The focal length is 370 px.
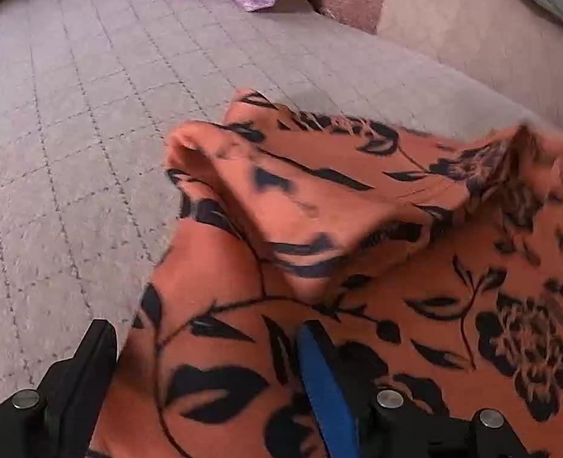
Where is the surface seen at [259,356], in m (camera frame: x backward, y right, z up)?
(-0.110, -0.006, -0.039)

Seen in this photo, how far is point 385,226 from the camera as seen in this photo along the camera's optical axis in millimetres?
136

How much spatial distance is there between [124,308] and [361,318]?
96 millimetres

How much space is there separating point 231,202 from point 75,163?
0.347 feet

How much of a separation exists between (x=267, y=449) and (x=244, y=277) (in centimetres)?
5.6

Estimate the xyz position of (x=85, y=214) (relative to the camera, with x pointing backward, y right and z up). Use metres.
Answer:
(-0.162, -0.094, 0.007)

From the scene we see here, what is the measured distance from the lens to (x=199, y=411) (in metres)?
0.095

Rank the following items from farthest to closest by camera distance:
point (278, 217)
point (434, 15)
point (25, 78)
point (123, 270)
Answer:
point (434, 15), point (25, 78), point (123, 270), point (278, 217)

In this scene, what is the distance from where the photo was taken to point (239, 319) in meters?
0.113

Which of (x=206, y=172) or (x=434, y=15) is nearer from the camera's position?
(x=206, y=172)

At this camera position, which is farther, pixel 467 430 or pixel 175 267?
pixel 175 267

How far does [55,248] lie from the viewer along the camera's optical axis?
0.147 meters

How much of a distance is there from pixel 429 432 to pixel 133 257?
0.448 feet

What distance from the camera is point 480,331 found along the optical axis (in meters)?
0.148

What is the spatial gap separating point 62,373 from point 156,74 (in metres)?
0.227

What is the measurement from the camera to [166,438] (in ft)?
0.293

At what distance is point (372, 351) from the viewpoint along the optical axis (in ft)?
0.428

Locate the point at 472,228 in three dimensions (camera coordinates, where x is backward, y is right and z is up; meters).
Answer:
(-0.197, 0.113, 0.000)

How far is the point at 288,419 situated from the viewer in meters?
0.103

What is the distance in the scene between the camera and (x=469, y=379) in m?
0.127

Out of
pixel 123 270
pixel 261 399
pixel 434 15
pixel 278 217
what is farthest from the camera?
pixel 434 15

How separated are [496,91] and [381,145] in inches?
14.16
